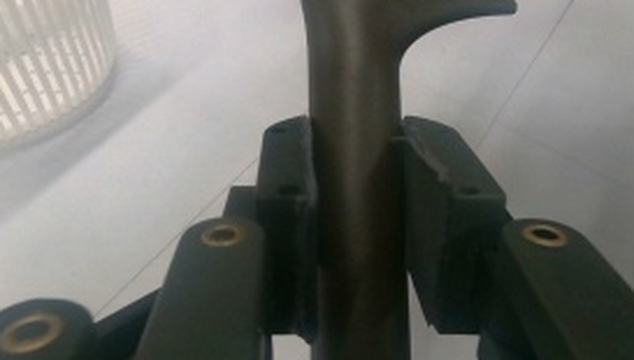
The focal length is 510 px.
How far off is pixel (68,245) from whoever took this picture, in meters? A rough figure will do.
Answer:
0.22 m
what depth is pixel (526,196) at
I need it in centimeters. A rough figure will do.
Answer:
27 cm
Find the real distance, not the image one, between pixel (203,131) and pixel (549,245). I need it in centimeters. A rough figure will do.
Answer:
22 cm
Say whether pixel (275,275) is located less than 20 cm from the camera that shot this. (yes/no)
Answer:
yes
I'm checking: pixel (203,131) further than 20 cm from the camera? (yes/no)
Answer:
yes
